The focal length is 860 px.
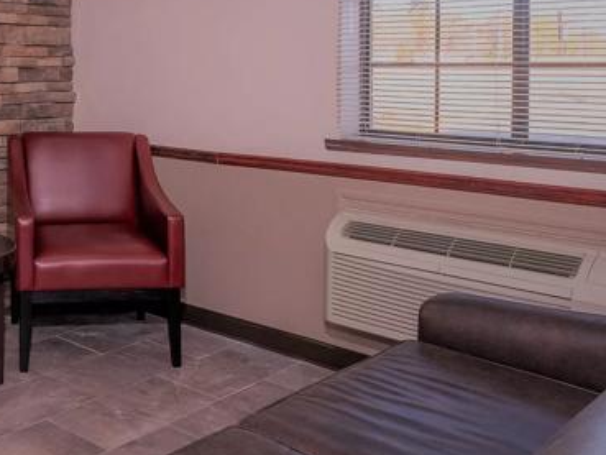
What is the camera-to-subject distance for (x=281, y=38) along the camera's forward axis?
150 inches

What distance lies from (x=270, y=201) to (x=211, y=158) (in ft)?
1.32

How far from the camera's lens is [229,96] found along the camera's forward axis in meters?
4.06

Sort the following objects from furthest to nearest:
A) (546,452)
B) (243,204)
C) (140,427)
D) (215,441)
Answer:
(243,204) → (140,427) → (215,441) → (546,452)

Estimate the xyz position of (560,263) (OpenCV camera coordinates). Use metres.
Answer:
(0.85, 0.11, 3.16)

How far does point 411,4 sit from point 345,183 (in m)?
0.78

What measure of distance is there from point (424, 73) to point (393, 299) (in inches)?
35.7

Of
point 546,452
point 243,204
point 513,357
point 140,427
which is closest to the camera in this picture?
point 546,452

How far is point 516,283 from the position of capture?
321cm

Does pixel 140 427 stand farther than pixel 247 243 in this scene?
No

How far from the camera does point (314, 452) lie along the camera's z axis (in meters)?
1.87

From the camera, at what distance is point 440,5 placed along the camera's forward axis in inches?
136

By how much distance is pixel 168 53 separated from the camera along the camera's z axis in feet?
13.9

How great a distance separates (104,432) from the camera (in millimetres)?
3066

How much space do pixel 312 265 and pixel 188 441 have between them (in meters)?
1.10

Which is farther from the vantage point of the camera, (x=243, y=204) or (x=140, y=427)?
(x=243, y=204)

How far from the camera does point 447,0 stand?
3.44 m

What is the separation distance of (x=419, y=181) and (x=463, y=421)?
156 centimetres

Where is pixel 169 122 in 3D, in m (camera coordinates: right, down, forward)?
(-0.68, -0.54, 4.32)

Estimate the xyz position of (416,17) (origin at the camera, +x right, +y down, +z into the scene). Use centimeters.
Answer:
(44, -85, 352)

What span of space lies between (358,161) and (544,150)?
727 mm

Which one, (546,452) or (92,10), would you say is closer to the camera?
(546,452)

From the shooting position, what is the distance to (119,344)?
3.98 m
